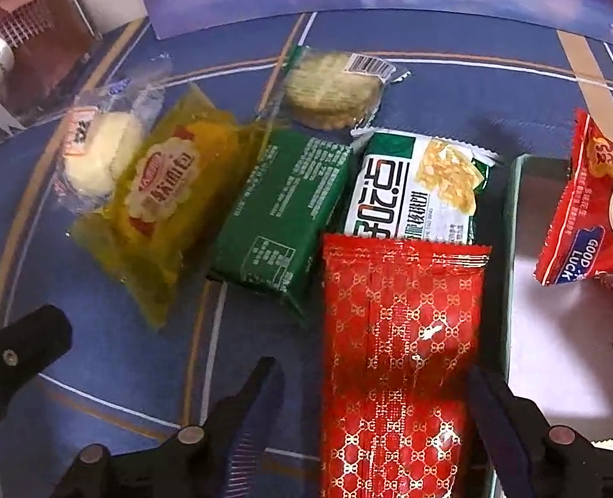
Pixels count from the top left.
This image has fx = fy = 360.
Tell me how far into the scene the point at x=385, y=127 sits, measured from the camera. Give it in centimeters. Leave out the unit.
18.2

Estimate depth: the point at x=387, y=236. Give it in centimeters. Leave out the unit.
13.1

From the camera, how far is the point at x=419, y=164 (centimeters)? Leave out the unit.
13.6

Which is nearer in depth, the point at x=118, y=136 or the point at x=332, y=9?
point at x=118, y=136

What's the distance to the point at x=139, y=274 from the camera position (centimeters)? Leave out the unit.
16.4

